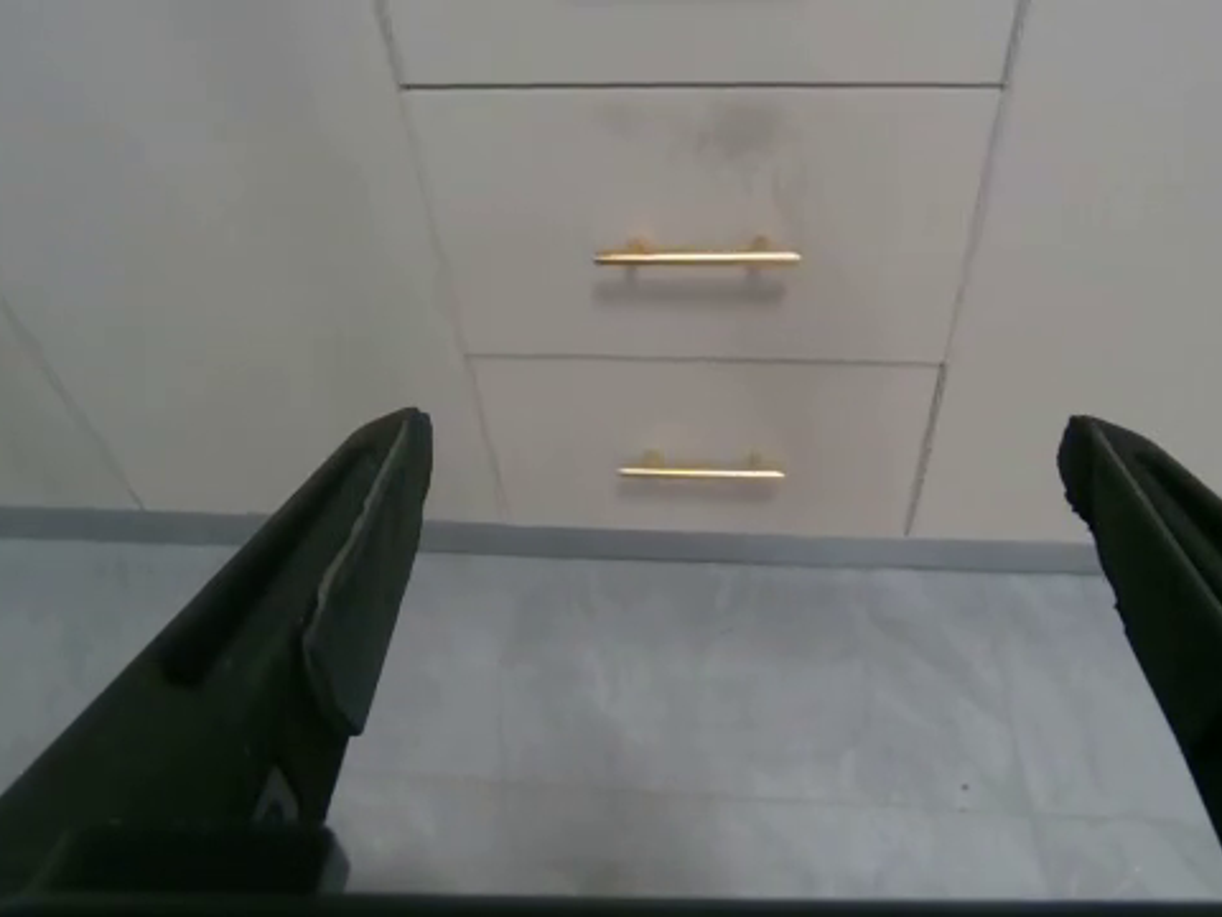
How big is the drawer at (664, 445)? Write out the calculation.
Physical size ≈ 41.7 cm
Endpoints: (493, 442), (918, 451)
Size in the image = √((918 − 493)² + (451 − 442)²) = 425 px
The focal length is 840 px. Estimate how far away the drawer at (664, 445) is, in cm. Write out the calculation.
Depth = focal length × physical size ÷ size in the image = 840 × 41.7 ÷ 425 = 82.4 cm
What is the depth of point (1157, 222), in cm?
63.2
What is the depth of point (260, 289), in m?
0.706
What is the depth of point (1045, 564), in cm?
87.9
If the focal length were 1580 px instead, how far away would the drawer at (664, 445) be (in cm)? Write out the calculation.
Depth = focal length × physical size ÷ size in the image = 1580 × 41.7 ÷ 425 = 155.0 cm
